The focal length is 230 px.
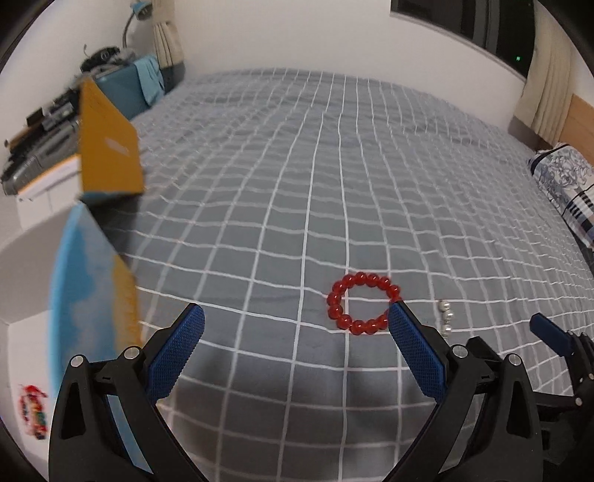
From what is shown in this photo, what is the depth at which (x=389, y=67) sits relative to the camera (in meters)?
0.704

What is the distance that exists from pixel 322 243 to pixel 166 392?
220 mm

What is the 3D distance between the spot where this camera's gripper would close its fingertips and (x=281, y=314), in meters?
0.076

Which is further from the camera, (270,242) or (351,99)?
(351,99)

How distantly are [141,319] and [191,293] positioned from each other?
0.210ft

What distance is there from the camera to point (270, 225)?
270 millimetres

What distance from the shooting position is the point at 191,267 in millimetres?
225

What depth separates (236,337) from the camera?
0.590 ft

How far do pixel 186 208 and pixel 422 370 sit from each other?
316mm

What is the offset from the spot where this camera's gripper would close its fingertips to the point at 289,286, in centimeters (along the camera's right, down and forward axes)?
(-0.6, 0.7, 8.9)

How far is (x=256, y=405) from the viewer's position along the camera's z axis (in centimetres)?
14.5

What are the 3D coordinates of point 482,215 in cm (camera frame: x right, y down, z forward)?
(36.7, -5.6, 33.7)

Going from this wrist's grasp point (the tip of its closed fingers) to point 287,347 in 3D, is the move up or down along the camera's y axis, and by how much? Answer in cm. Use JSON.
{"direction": "down", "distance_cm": 5.3}

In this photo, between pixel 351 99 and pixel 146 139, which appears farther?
pixel 351 99

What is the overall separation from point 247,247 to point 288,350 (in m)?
0.119

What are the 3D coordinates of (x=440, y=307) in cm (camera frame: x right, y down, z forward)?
(15.5, 6.9, 20.2)

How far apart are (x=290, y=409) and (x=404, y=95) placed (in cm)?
98.6

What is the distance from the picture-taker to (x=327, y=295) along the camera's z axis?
21.7cm

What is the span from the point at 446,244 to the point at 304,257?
204 millimetres

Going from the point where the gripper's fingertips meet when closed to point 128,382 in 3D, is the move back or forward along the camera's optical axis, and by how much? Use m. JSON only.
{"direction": "back", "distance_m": 0.085}

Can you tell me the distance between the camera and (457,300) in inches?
8.21

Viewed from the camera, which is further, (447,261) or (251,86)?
(251,86)

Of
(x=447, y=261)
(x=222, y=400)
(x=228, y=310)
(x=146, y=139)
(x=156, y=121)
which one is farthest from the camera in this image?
(x=156, y=121)

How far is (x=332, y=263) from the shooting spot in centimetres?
24.2

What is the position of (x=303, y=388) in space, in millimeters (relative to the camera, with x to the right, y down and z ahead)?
(7, 118, 159)

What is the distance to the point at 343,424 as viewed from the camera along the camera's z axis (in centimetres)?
14.0

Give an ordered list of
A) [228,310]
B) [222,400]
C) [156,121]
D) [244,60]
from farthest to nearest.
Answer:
1. [244,60]
2. [156,121]
3. [228,310]
4. [222,400]
